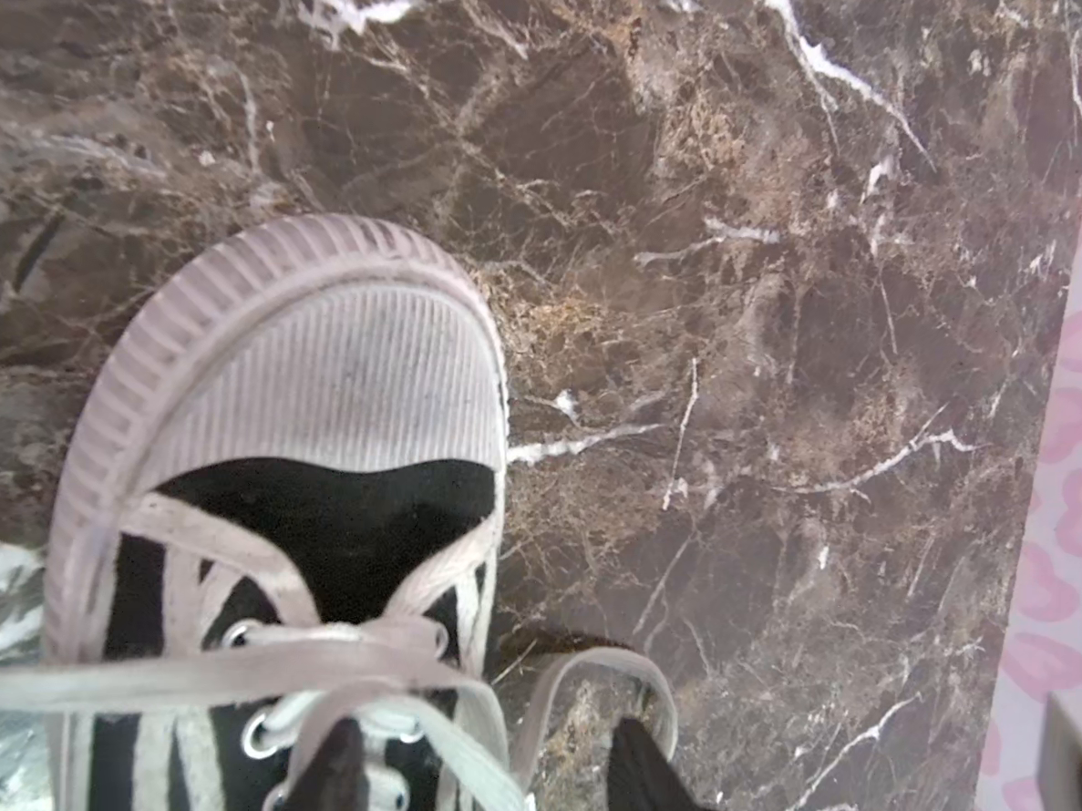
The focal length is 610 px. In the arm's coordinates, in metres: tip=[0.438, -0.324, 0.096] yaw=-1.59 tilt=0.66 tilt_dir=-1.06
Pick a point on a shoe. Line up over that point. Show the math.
Shoe: at (284, 486)
Spot straight below the gripper: (381, 655)
Offset right in the image ≈ -0.014 m
Offset up in the image ≈ 0.032 m
Image right, in the arm's axes = (cos(yaw), sin(yaw)) = (cos(-1.59), sin(-1.59)) = (-0.019, -1.000)
Image up, in the arm's axes = (-sin(yaw), cos(yaw)) = (1.000, -0.019)
Move = offset right × image right + offset up × image up = -0.014 × (-0.019, -1.000) + 0.032 × (1.000, -0.019) = (0.032, 0.013) m
Target = tip + move = (0.438, -0.324) + (0.032, 0.013) = (0.470, -0.311) m
Length of the move = √(0.032² + 0.013²) = 0.035 m
Lined up to begin with (within 0.02 m)? 0.035 ≥ 0.02, so no
